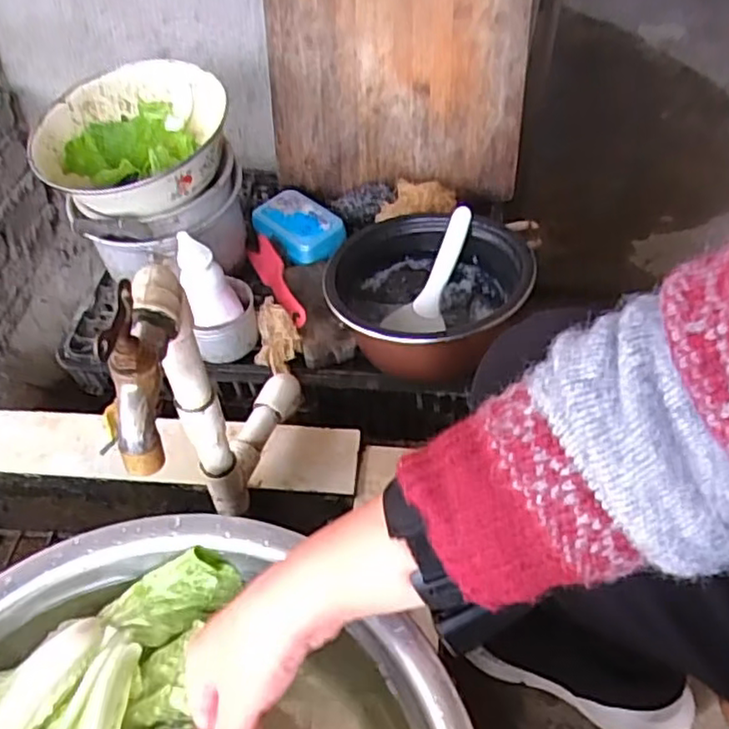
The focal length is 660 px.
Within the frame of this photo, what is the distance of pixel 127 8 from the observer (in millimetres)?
852

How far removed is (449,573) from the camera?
31.3 centimetres

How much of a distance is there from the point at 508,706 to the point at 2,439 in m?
0.60

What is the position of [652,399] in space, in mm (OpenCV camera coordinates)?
(121, 15, 278)

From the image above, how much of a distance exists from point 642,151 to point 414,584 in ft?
4.84

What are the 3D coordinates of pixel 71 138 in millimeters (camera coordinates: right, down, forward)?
(-315, -243, 714)

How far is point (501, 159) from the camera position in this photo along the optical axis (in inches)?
33.51

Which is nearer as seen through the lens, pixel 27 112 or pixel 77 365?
pixel 77 365

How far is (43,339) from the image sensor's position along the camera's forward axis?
1.02 meters

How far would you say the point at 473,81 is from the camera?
2.682 ft

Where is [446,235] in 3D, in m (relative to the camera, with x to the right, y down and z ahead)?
(0.089, -0.139, 0.718)

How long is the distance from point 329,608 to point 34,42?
0.90 meters

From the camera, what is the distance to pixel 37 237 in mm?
1033

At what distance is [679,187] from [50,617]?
1.53 meters

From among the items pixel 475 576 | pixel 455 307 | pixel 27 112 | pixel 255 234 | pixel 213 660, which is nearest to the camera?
pixel 475 576

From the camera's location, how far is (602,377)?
291 millimetres

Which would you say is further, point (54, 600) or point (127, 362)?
point (54, 600)

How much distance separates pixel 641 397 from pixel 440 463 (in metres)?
0.10

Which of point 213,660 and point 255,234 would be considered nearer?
point 213,660

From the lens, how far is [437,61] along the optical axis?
31.64 inches

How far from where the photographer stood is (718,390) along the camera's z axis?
255 mm

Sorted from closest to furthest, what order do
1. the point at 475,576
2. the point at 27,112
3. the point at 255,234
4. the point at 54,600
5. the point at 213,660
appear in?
the point at 475,576, the point at 213,660, the point at 54,600, the point at 255,234, the point at 27,112

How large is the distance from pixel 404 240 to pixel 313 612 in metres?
0.48
